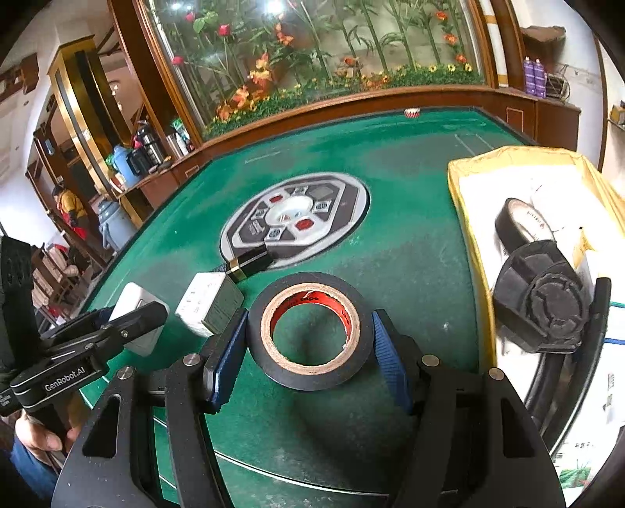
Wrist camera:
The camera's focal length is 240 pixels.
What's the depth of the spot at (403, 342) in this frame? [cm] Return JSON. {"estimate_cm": 8.5}
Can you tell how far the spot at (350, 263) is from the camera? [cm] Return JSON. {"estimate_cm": 19.9}
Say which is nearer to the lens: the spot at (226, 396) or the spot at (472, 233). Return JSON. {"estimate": "spot at (226, 396)"}
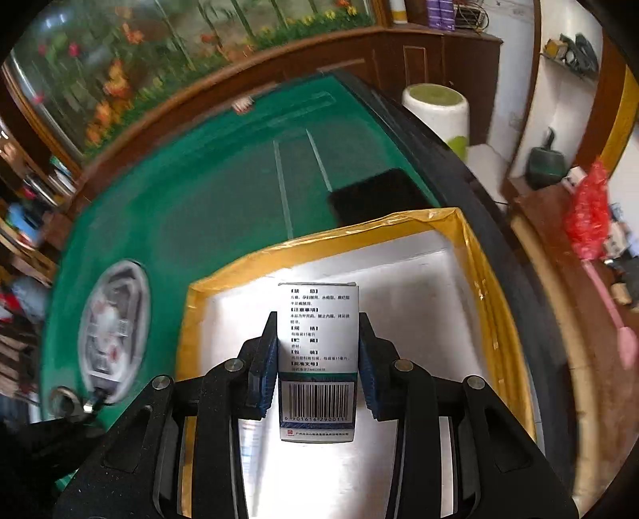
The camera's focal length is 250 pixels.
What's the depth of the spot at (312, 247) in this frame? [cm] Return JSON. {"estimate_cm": 13.6}
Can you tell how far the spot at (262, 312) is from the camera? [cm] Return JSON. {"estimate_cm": 15.6}
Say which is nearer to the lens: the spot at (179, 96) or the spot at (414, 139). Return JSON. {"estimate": "spot at (414, 139)"}
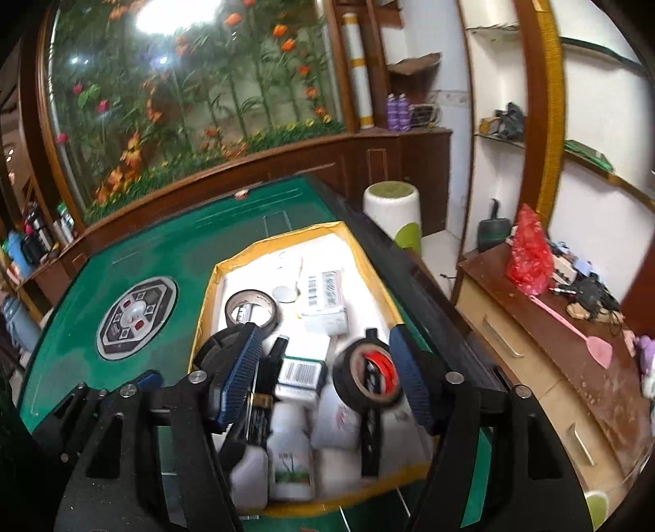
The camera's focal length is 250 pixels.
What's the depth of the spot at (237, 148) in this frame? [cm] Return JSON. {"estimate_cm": 120.0}
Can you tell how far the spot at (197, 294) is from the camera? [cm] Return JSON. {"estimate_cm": 35.1}
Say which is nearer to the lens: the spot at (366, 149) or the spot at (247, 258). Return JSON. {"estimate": "spot at (247, 258)"}
